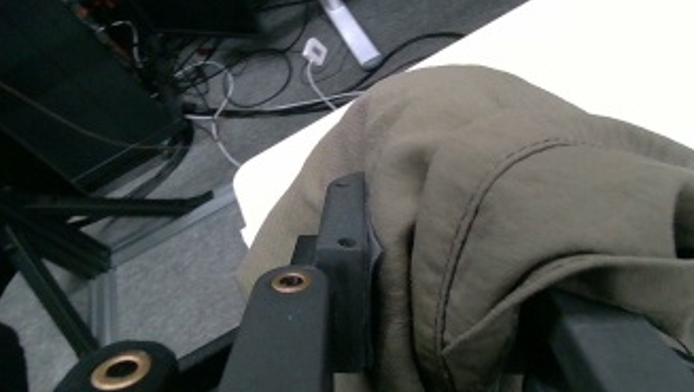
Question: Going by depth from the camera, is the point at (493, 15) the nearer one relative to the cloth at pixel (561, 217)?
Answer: No.

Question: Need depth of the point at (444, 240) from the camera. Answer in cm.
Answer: About 7.9 cm.

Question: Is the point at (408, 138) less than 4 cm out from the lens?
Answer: No.

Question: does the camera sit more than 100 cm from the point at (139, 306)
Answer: Yes.

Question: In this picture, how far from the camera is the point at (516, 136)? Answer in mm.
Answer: About 81 mm.

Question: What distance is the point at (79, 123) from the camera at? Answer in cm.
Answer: About 137.3 cm.

